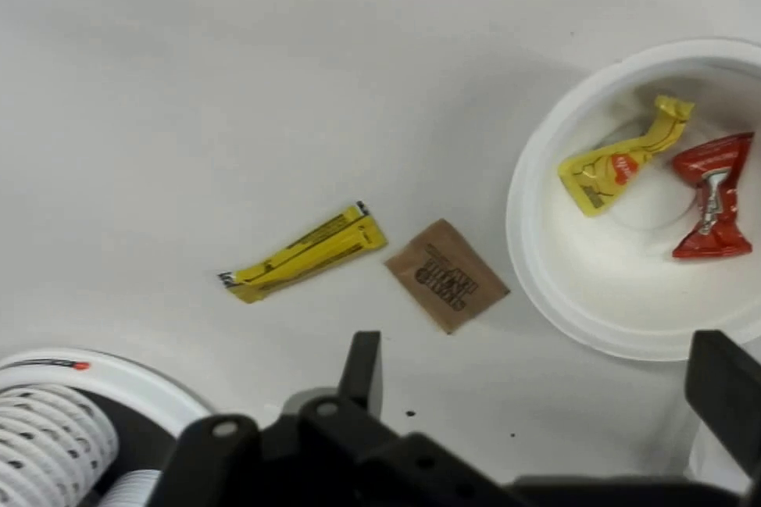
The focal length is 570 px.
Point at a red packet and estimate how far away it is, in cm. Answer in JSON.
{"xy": [712, 202], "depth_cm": 30.1}
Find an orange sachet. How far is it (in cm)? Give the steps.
Location: (449, 276)
Endpoints: (412, 238), (479, 315)
Size in the image = sqrt((479 - 412)**2 + (315 - 238)**2) = 102 px
Real size ~ 6.3 cm
Distance from the camera = focal length * real size / size in the image = 570 * 6.3 / 102 = 35.2 cm
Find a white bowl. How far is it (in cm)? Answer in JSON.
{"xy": [630, 295], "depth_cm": 31.4}
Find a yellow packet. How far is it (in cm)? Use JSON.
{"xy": [614, 171], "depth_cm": 29.0}
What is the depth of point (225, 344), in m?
0.392
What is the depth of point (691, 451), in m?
0.375
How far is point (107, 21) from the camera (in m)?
0.304
